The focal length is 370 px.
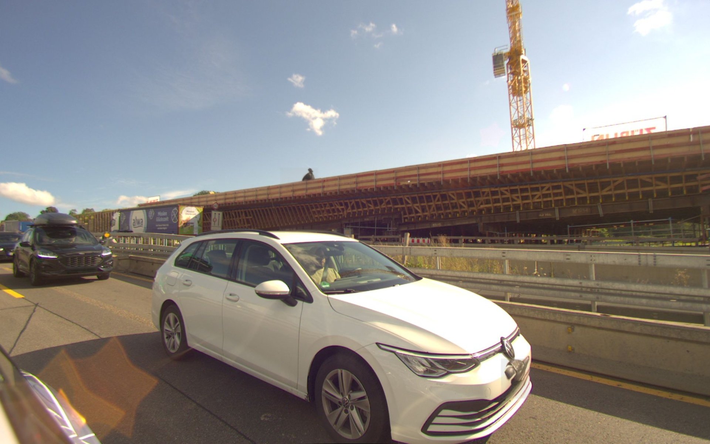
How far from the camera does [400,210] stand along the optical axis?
2911 cm

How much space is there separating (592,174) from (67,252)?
24836 millimetres

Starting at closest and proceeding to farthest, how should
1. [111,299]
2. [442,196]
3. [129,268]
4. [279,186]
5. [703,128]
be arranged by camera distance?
[111,299] < [129,268] < [703,128] < [442,196] < [279,186]

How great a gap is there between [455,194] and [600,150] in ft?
29.4

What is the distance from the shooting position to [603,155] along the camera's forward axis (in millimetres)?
19061

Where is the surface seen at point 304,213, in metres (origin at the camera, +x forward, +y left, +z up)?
(39.15, 4.72, 0.77)

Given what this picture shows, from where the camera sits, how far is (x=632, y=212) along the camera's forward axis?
2164 centimetres

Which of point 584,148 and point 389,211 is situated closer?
point 584,148

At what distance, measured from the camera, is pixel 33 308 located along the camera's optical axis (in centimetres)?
726

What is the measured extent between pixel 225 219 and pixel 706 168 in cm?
4452

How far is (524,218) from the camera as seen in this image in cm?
2349

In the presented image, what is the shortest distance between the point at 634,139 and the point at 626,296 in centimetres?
1722

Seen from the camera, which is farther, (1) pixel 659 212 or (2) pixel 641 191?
(1) pixel 659 212

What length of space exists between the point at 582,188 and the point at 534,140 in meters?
27.5

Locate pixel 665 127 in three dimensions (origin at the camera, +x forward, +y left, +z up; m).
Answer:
(17.62, -15.11, 4.35)

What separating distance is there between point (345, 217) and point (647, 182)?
822 inches

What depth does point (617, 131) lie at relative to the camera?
18.8 m

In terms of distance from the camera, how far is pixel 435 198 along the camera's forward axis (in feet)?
93.4

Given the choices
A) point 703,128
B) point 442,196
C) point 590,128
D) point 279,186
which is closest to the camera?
point 703,128

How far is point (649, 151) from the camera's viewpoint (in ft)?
58.8

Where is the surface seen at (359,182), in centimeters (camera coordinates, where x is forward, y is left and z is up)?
(2873, -75, 288)

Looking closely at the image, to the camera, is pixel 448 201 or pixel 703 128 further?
pixel 448 201

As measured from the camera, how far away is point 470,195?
2682 centimetres
